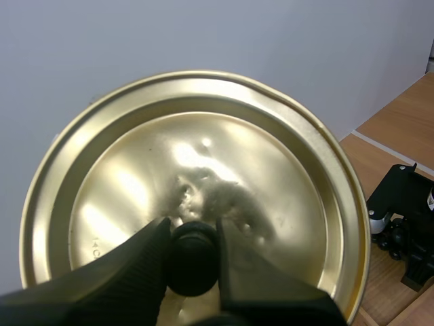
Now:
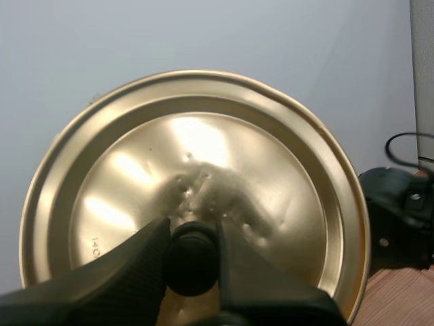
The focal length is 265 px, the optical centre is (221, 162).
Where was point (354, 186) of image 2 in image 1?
moved
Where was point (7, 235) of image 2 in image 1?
out of view
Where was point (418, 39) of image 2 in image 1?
out of view
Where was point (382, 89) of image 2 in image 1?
out of view
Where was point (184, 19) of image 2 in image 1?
out of view
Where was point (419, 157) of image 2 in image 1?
[429, 58]
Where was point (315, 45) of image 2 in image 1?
out of view
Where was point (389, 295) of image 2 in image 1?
hidden
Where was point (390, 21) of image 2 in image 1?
out of view
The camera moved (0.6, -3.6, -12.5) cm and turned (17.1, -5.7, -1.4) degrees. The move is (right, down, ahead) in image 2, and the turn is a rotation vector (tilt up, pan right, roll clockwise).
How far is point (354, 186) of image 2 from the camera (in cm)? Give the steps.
In image 1: it moved, so can't triangulate
Depth by eye ≈ 13.7 cm
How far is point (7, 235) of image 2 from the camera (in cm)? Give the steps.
In image 1: out of view, so can't triangulate
Depth by eye ≈ 35.8 cm
